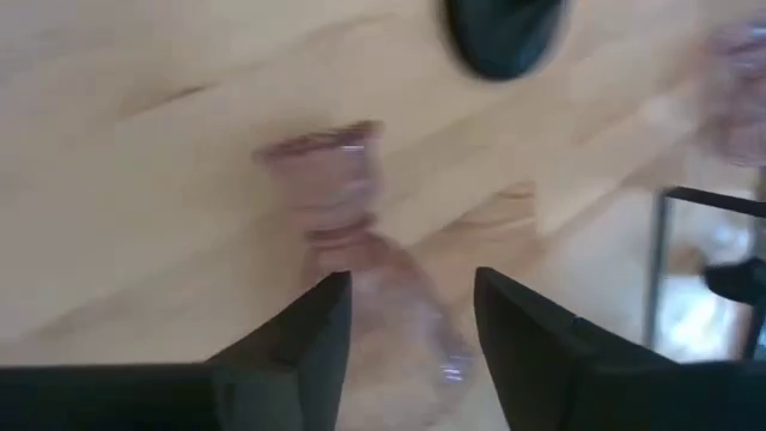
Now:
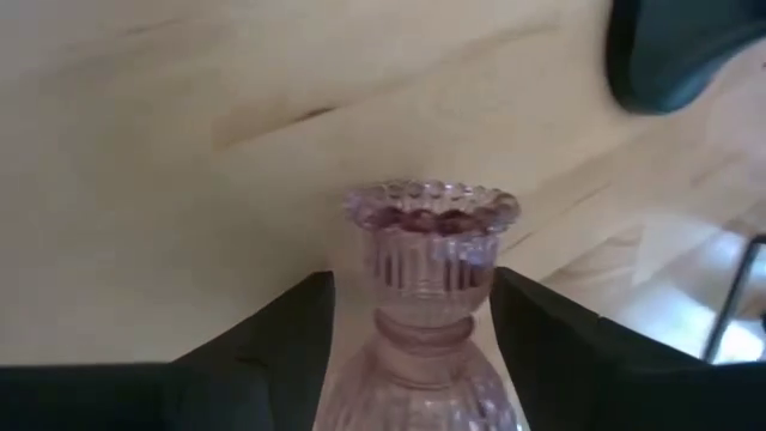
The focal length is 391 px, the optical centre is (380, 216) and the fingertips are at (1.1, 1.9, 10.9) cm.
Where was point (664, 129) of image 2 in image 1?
[527, 92]
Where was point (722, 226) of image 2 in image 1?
[621, 181]
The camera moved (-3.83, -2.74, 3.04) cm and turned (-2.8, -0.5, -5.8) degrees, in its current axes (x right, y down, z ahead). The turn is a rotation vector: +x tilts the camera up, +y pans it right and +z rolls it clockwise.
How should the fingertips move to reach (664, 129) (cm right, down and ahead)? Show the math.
Match in image 1: (527, 92)
Lens distortion: small
Corrected for the turn = (527, 92) rotated by (2.8, 0.5, 5.8) degrees = (546, 86)
Disparity in x = 546 - 664 = -118 px
Pixels from centre = 546 - 380 = 166 px
Depth = (focal length × move right - pixels from centre × move ahead) / disparity = (391 × (-3.83) - 166 × 3.04) / (-118) = (-1497.53 - 504.64) / (-118) = -2002.17 / (-118) = 17.0 cm
Right of the camera ≈ 12.6 cm
Down from the camera ≈ -3.8 cm
Offset = (right, down, depth) - fingertips = (12.6, -3.8, 17.0) - (1.1, 1.9, 10.9) = (11.5, -5.7, 6.1) cm
Between the fingers? no
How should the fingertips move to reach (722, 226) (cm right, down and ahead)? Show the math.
Match in image 1: (621, 181)
Lens distortion: small
Corrected for the turn = (621, 181) rotated by (2.8, 0.5, 5.8) degrees = (630, 186)
Disparity in x = 630 - 722 = -92 px
Pixels from centre = 630 - 380 = 250 px
Depth = (focal length × move right - pixels from centre × move ahead) / disparity = (391 × (-3.83) - 250 × 3.04) / (-92) = (-1497.53 - 760) / (-92) = -2257.53 / (-92) = 24.5 cm
Right of the camera ≈ 21.7 cm
Down from the camera ≈ 0.6 cm
Offset = (right, down, depth) - fingertips = (21.7, 0.6, 24.5) - (1.1, 1.9, 10.9) = (20.6, -1.3, 13.6) cm
Between the fingers? no
